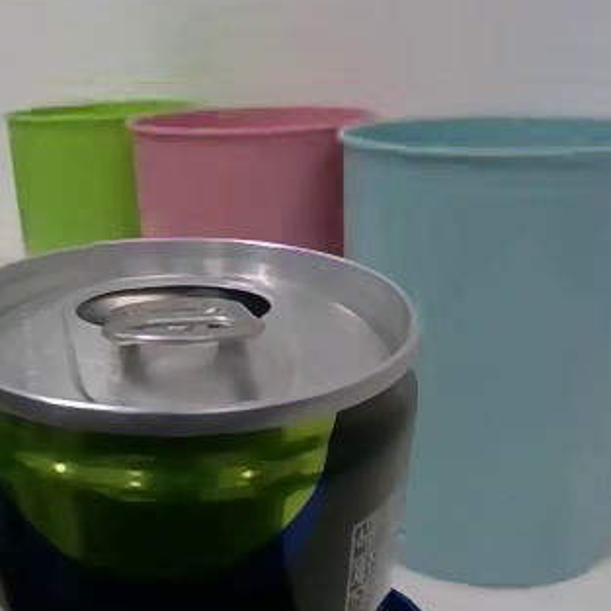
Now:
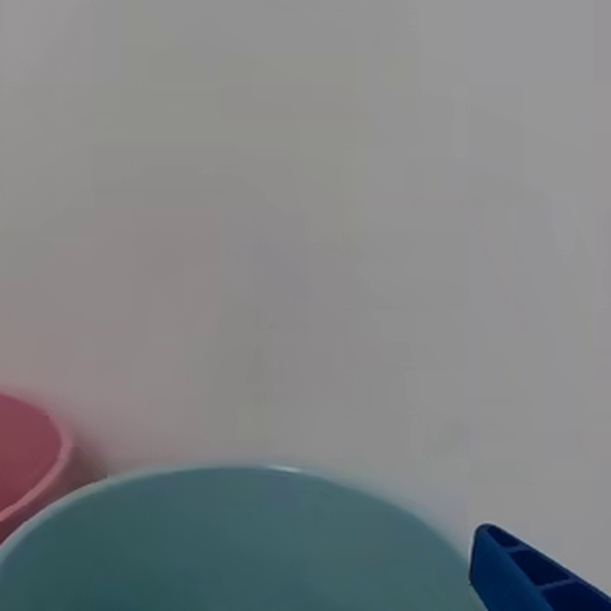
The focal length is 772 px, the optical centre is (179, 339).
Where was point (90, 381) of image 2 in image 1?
[381, 98]
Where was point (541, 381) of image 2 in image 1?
out of view
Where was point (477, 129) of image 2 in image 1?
out of view
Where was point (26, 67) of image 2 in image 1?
out of view
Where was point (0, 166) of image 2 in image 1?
out of view
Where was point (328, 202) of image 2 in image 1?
out of view
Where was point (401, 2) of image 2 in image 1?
out of view
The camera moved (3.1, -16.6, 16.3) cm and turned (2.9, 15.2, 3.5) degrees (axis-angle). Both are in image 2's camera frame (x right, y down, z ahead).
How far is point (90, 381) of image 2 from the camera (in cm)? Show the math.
In image 1: (381, 98)
Lens distortion: small
Corrected for the turn = (381, 98) rotated by (-2.9, -15.2, -3.5) degrees = (157, 142)
Parallax in y = 142 − 381 = -239 px
Pixels from centre = 142 − 339 = -197 px
Depth = (focal length × move down − pixels from centre × move ahead) / parallax = (772 × (-16.6) − (-197) × 16.3) / (-239) = (-12815.2 − (-3211.1)) / (-239) = -9604.1 / (-239) = 40.2 cm
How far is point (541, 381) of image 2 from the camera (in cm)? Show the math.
In image 1: out of view, so can't triangulate
Depth ≈ 27.7 cm
